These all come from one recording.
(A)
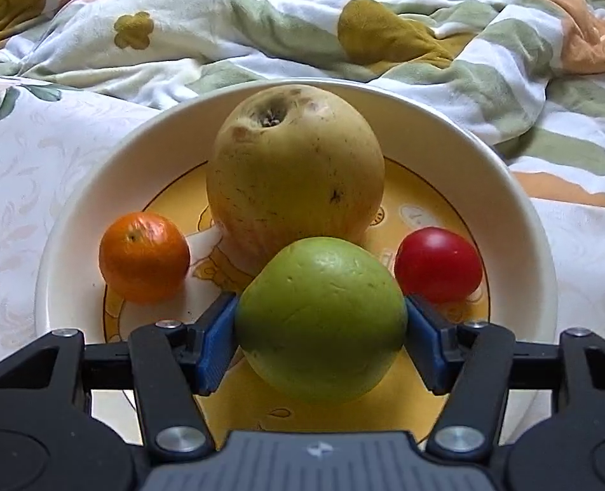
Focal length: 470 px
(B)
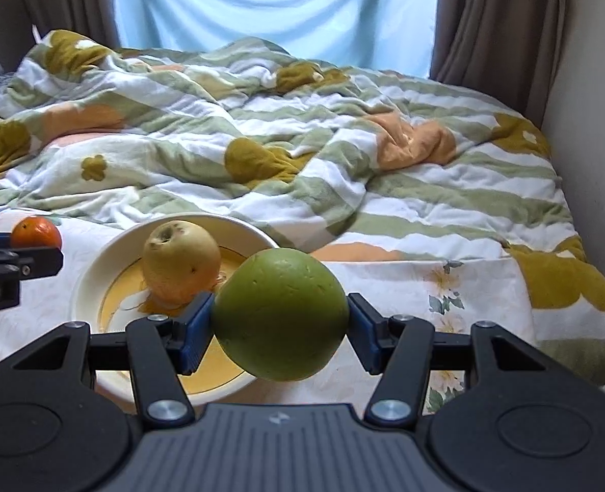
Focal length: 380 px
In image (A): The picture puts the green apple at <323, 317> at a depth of 11.5 centimeters.
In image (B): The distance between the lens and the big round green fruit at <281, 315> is 11.4 centimeters.
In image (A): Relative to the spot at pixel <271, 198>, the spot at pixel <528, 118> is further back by 32.4 centimeters.
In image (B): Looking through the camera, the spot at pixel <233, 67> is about 105.3 centimeters away.
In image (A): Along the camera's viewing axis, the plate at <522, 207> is 17.5 centimeters out.
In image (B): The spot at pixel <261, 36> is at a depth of 132.0 centimeters.
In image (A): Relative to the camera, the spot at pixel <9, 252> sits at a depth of 21.5 centimeters.
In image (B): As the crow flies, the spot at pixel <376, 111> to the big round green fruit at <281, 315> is 86.9 centimeters.
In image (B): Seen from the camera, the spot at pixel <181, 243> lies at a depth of 29.8 centimeters.
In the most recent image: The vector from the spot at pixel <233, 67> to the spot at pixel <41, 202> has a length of 69.2 centimeters.
